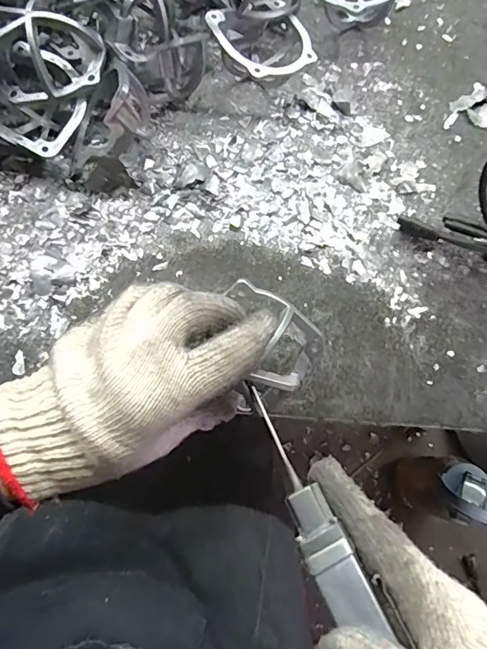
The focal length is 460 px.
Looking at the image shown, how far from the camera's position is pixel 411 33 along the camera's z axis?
44.1 centimetres

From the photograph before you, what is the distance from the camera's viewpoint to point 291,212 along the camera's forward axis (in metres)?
0.386

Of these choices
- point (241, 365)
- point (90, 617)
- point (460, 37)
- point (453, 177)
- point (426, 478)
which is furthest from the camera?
point (426, 478)

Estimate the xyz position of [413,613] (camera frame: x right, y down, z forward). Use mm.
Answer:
(80, 134, 219)

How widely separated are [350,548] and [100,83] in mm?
397

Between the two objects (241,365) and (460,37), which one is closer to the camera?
(241,365)

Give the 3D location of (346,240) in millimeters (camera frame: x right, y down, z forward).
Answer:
(86, -70, 378)

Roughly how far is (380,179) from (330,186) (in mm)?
45

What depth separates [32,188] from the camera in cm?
39.9

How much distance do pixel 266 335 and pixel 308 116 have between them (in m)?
0.242

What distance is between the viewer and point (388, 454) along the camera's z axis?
1.071 meters

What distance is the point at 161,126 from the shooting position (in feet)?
1.360

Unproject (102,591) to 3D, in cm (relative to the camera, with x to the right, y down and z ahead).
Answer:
(-10.7, 20.4, 37.2)

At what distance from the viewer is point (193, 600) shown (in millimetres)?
376

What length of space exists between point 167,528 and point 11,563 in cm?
13.4

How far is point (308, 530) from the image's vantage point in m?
0.245

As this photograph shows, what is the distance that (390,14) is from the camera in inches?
17.56

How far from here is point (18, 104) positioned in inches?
14.75

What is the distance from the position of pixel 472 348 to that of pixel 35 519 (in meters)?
0.419

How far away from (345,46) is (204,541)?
0.490m

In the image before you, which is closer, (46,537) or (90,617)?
(90,617)

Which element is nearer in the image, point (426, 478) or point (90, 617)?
point (90, 617)

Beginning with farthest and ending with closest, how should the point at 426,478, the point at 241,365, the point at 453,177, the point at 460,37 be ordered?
the point at 426,478
the point at 460,37
the point at 453,177
the point at 241,365
